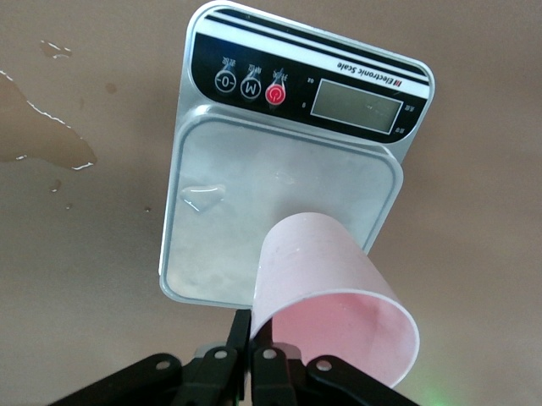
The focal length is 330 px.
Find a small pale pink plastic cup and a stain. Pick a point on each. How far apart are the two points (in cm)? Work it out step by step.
Small pale pink plastic cup: pixel (332, 304), depth ≈ 21.4 cm
Stain: pixel (30, 133), depth ≈ 21.1 cm
Difference across the image ≈ 22.5 cm
Depth difference = 21.4 − 21.1 = 0.3 cm
Total distance = √(difference across the image² + depth difference²) = √(22.5² + 0.3²) = 22.5 cm
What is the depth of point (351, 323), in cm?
20.3
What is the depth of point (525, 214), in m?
0.289
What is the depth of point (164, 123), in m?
0.217
